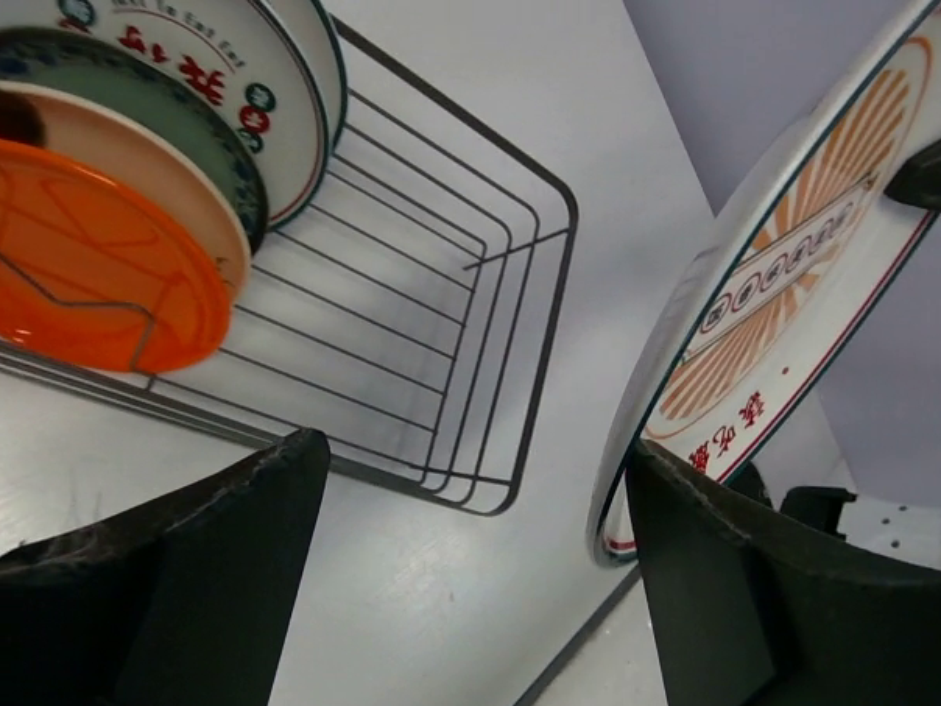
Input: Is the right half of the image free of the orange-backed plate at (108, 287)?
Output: yes
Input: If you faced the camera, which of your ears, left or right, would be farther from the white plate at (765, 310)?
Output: right
